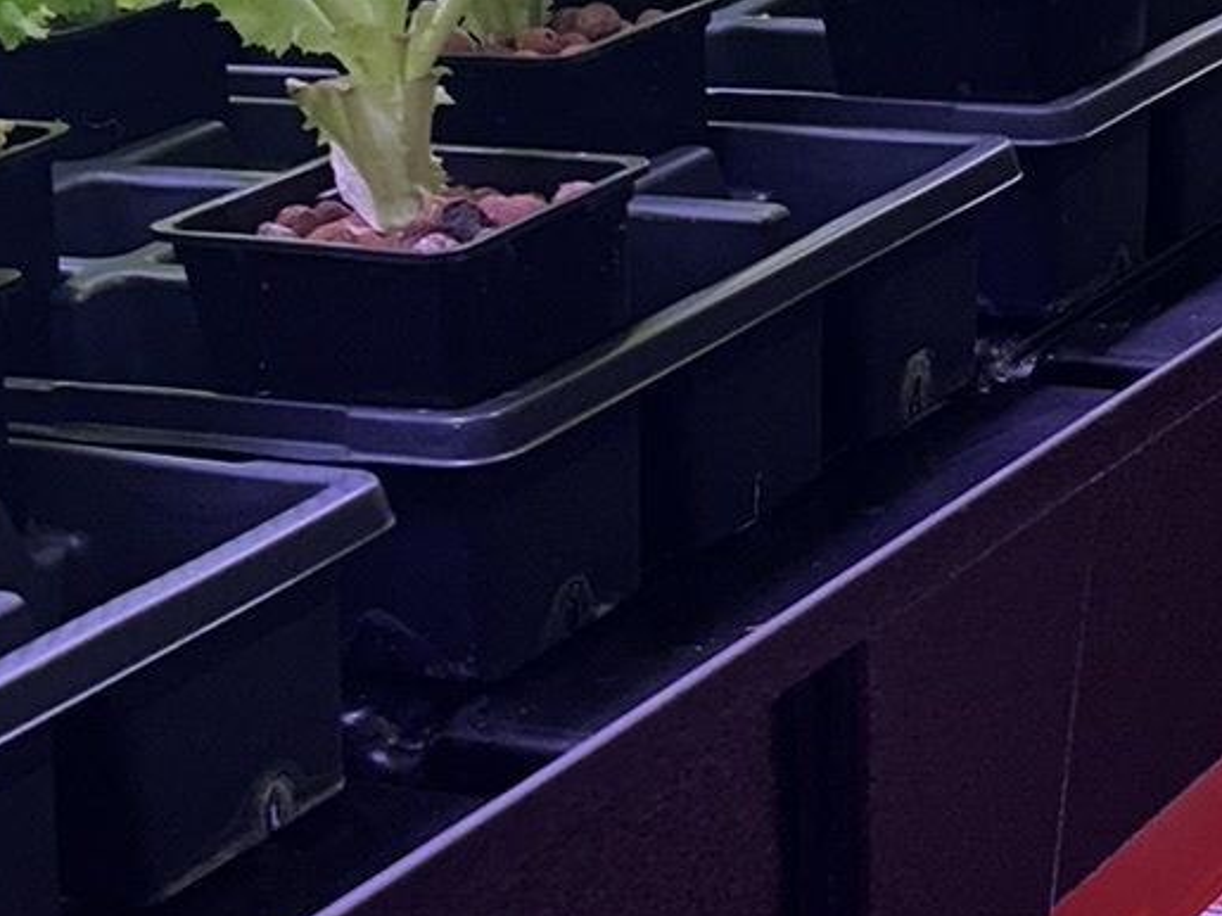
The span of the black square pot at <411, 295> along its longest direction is 8.6 centimeters.
